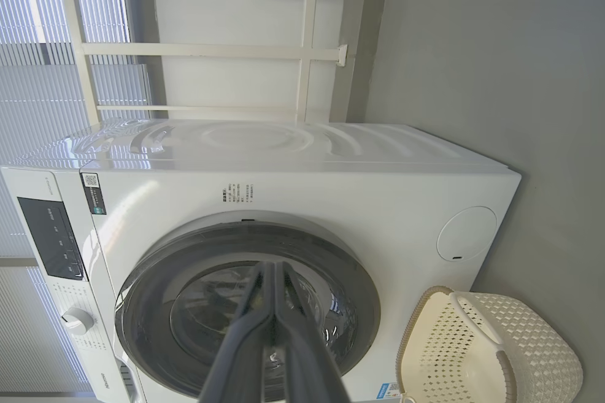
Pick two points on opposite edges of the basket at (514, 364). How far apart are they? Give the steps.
Physical size ~ 29.4 cm
Opposite edges: (396, 364), (580, 364)
Apparent size = 580 - 396 = 184 px
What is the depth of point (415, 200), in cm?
44.5
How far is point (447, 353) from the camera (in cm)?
58.4
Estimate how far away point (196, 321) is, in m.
0.587
